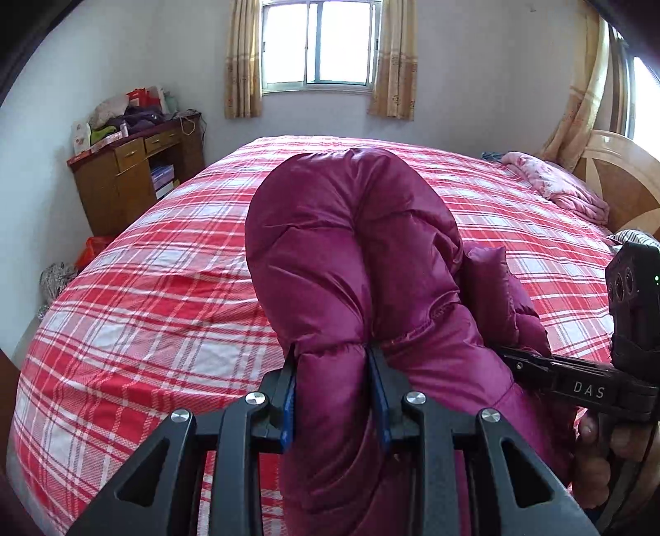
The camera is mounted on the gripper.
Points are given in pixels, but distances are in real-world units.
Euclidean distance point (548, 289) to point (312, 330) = 45.7 centimeters
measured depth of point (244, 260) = 35.8 centimeters
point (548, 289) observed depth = 33.5 centimeters
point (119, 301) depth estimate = 26.6 centimeters
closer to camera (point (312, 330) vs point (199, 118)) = point (312, 330)
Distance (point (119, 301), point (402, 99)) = 217.8 centimeters
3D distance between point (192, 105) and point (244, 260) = 241.7 centimeters
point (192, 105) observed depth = 168.0 centimeters
